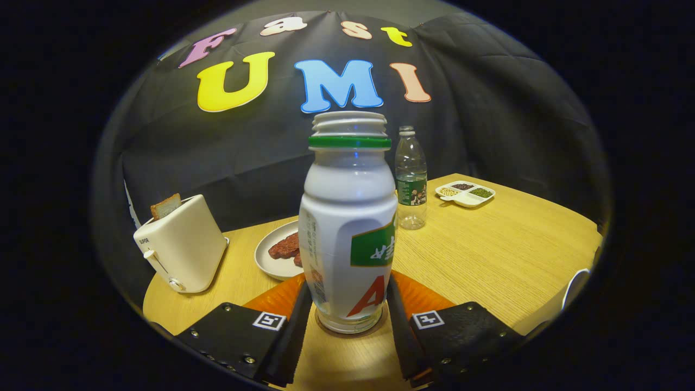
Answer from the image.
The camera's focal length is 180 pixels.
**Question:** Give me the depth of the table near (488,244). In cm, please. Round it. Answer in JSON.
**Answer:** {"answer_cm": 23}

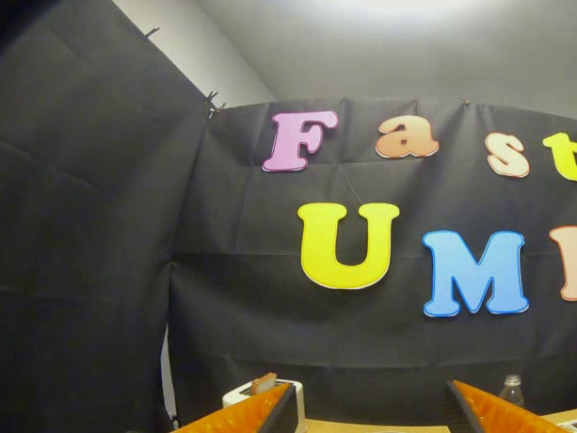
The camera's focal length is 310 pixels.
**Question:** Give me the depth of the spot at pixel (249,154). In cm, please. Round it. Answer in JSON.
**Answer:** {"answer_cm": 116}

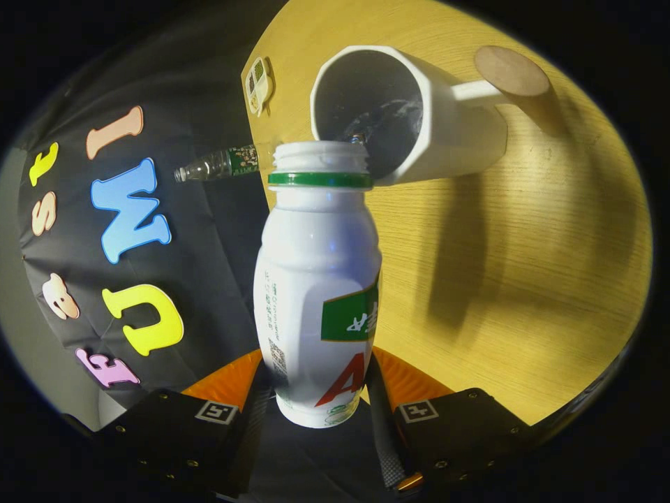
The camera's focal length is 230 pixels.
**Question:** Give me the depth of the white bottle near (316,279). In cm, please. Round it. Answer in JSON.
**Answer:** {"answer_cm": 7}

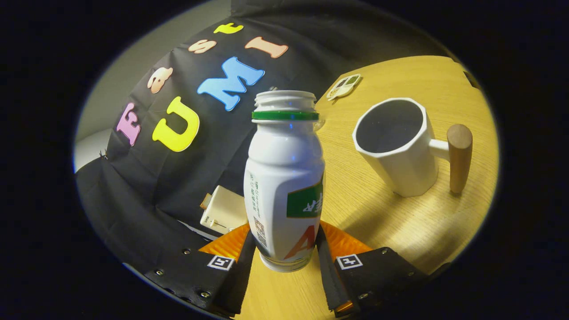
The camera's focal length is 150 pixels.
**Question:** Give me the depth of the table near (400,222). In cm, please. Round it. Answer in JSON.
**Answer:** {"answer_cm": 14}

